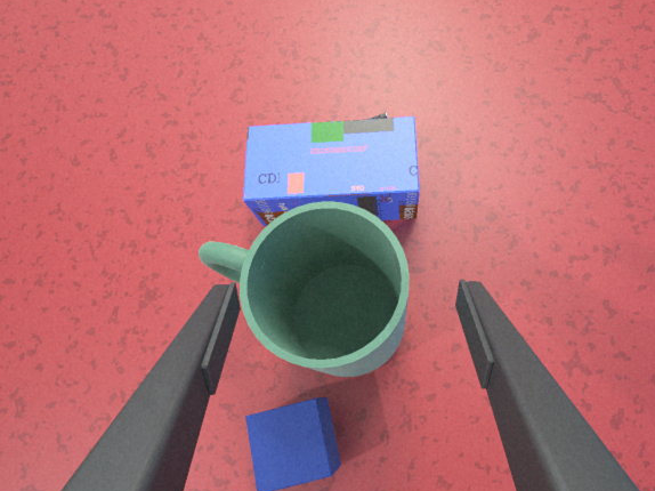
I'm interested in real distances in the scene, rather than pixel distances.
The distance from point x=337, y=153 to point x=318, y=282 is 74mm.
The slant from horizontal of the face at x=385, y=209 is 90°.
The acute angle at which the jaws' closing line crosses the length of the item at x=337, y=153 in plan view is 0°.
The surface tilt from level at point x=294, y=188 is 0°.
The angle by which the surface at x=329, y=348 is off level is 0°.
